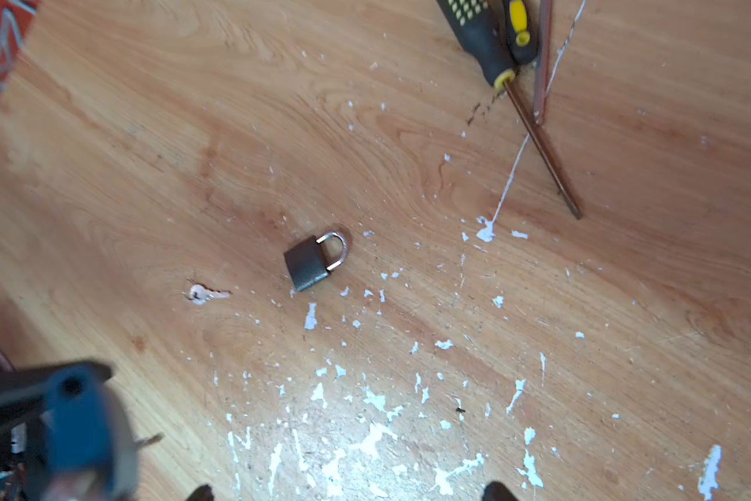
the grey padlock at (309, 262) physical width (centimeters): 3
